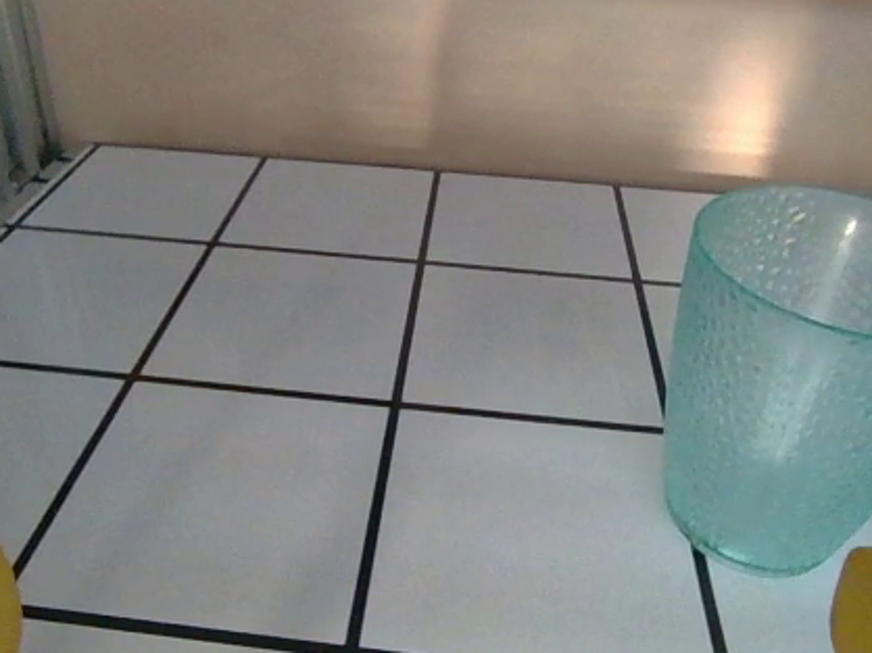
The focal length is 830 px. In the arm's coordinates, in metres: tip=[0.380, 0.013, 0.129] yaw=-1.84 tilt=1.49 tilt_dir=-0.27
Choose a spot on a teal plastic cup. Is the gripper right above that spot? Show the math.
Teal plastic cup: at (812, 422)
Where the gripper would land: below the image
Gap right in the image ≈ 0.099 m
Gap up in the image ≈ 0.095 m
Image right, in the arm's axes = (cos(yaw), sin(yaw)) = (cos(-1.84), sin(-1.84)) = (-0.266, -0.964)
Image up, in the arm's axes = (-sin(yaw), cos(yaw)) = (0.964, -0.266)
Move = gap right × image right + gap up × image up = 0.099 × (-0.266, -0.964) + 0.095 × (0.964, -0.266) = (0.065, -0.121) m
New position = tip + move = (0.380, 0.013) + (0.065, -0.121) = (0.445, -0.108) m
Length of the move = √(0.065² + (-0.121)²) = 0.137 m
Lined up (within 0.02 m)? 0.137 ≥ 0.02, so no
